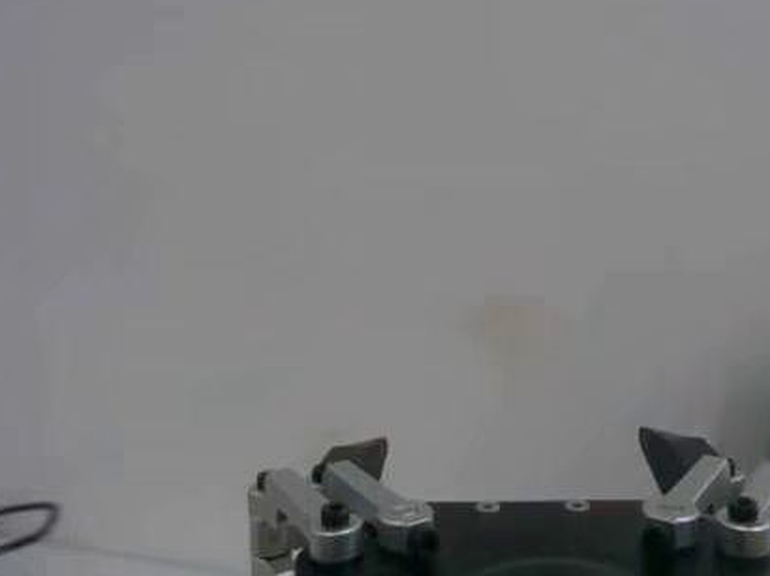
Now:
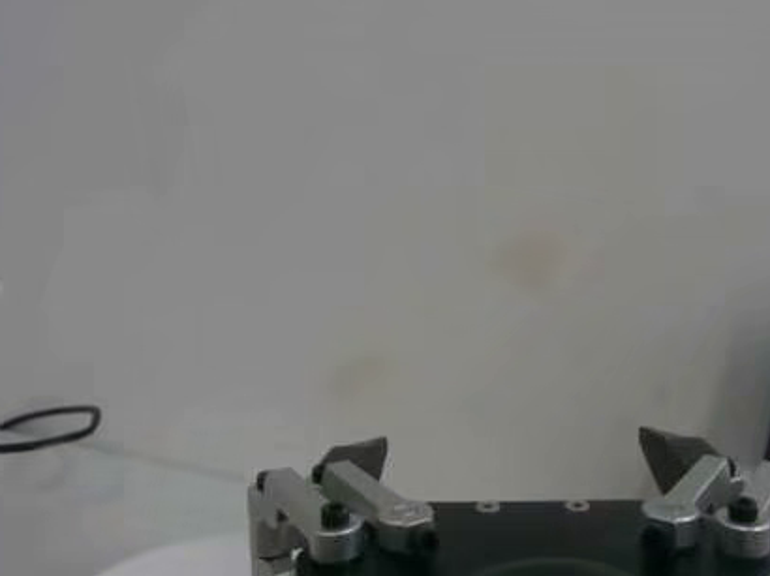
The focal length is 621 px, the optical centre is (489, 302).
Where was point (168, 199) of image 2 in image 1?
[133, 282]
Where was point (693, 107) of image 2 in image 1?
[669, 160]
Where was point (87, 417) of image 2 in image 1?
[43, 514]
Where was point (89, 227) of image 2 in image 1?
[54, 314]
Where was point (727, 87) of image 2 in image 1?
[703, 137]
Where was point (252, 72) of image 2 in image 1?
[216, 150]
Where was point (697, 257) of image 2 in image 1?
[683, 312]
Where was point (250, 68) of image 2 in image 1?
[214, 147]
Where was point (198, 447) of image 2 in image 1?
[167, 537]
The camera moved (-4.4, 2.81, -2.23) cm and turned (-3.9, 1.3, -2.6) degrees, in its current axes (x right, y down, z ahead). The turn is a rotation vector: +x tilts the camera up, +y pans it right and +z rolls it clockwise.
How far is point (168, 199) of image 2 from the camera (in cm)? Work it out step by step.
Same point in image 1: (133, 282)
Lens distortion: small
With the camera's turn undone = (133, 282) rotated by (3.9, -1.3, 2.6) degrees = (114, 222)
Disparity in x = 114 - 168 = -54 px
Pixels from centre = 114 - 489 = -375 px
Depth = (focal length * move right - pixels from centre * move ahead) / disparity = (621 * (-4.4) - (-375) * (-2.23)) / (-54) = (-2732.4 - 836.25) / (-54) = -3568.65 / (-54) = 66.1 cm
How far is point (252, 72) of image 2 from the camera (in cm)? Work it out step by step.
Same point in image 1: (216, 150)
Lens distortion: small
With the camera's turn undone = (216, 150) rotated by (3.9, -1.3, 2.6) degrees = (202, 89)
Disparity in x = 202 - 252 = -50 px
Pixels from centre = 202 - 489 = -287 px
Depth = (focal length * move right - pixels from centre * move ahead) / disparity = (621 * (-4.4) - (-287) * (-2.23)) / (-50) = (-2732.4 - 640.01) / (-50) = -3372.41 / (-50) = 67.4 cm
